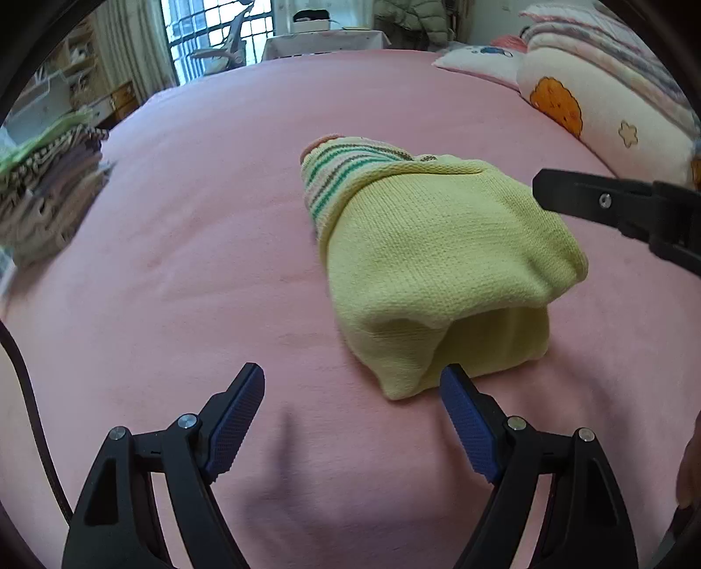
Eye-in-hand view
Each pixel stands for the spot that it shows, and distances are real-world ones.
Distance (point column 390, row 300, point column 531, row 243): 8.0 cm.
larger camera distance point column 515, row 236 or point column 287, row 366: Point column 287, row 366.
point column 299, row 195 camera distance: 25.7 cm.
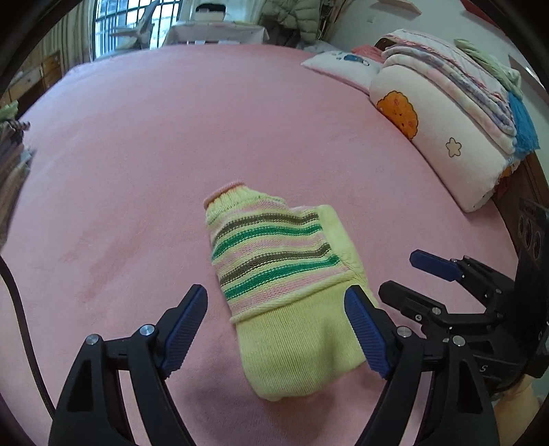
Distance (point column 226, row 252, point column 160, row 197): 14.1 cm.
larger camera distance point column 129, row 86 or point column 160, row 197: Point column 129, row 86.
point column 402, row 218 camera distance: 38.2 cm.
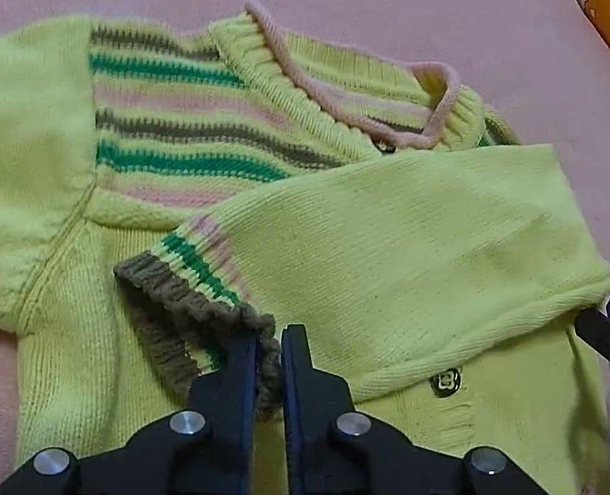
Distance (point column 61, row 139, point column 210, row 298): 7.4 cm.
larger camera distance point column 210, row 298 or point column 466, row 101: Point column 466, row 101.
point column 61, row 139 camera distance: 12.6 cm.
